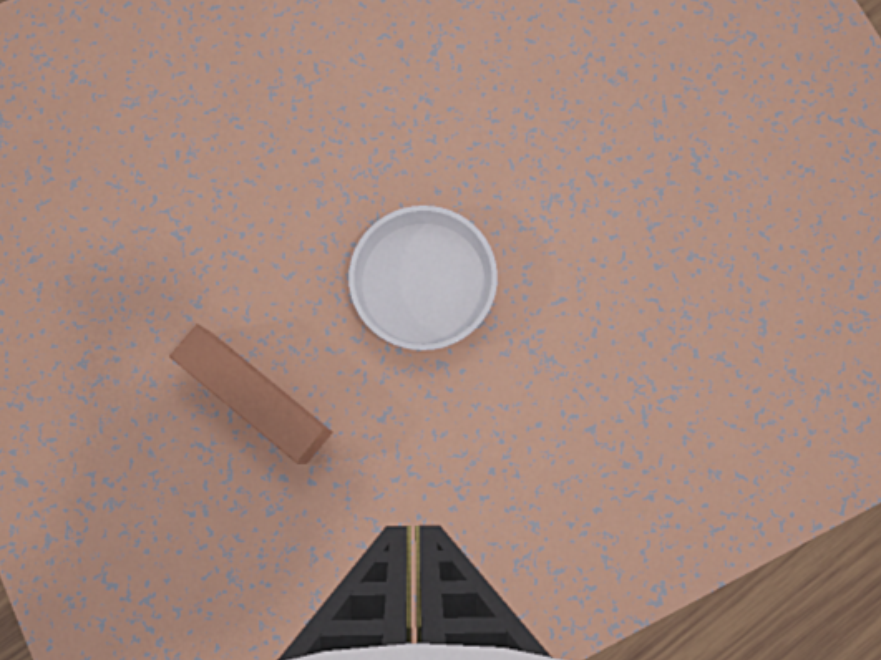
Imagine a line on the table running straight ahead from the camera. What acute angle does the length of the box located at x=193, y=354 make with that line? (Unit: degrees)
50
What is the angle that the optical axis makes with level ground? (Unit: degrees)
79
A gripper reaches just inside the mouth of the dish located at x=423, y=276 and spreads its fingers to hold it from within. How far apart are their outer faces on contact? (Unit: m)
0.057
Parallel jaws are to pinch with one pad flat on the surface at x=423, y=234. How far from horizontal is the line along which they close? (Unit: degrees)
90
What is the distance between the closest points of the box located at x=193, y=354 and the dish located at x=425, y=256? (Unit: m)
0.043
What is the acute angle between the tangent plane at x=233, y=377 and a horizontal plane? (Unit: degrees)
0
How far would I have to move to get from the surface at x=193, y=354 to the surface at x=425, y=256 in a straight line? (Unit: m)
0.105
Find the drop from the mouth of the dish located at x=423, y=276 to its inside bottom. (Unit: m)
0.010
